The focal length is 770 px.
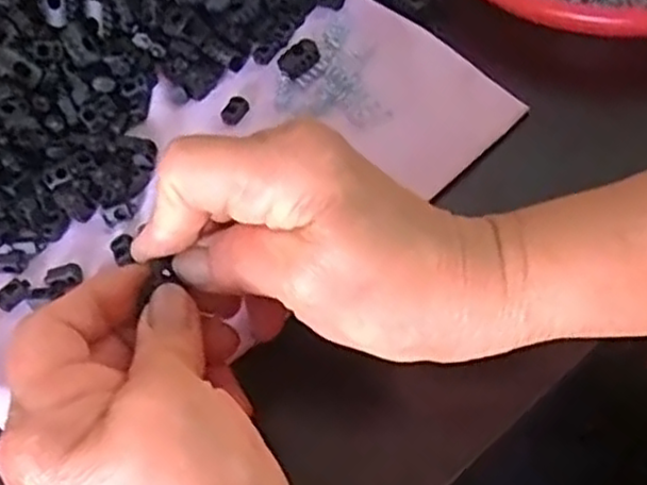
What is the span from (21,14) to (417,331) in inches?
10.02

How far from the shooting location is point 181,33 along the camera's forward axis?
38.6cm

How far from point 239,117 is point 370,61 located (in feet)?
0.232

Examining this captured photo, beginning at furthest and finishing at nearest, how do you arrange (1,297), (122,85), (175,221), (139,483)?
(122,85), (1,297), (175,221), (139,483)

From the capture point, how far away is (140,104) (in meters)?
0.382

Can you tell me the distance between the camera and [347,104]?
37.0 cm

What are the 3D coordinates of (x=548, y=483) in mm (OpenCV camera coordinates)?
(139, 149, 471)

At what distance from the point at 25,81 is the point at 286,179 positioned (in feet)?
0.644

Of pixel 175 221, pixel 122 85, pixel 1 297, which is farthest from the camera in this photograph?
pixel 122 85

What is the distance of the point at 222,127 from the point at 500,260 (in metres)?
0.177

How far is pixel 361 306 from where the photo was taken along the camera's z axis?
23.5 centimetres

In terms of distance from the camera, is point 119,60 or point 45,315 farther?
point 119,60

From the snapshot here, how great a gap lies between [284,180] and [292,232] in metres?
0.016

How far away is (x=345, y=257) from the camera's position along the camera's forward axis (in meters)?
0.228

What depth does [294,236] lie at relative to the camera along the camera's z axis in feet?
0.759

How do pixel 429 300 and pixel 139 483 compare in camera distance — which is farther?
pixel 429 300

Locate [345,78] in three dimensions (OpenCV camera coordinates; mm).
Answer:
(11, -81, 378)

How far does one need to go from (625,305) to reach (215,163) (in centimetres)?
14.1

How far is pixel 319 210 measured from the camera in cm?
22.8

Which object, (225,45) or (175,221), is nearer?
(175,221)

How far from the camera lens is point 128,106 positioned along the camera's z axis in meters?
0.379

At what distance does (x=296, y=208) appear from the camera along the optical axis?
231 mm

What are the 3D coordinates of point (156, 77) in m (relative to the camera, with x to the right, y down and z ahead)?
(-0.084, -0.083, 0.389)
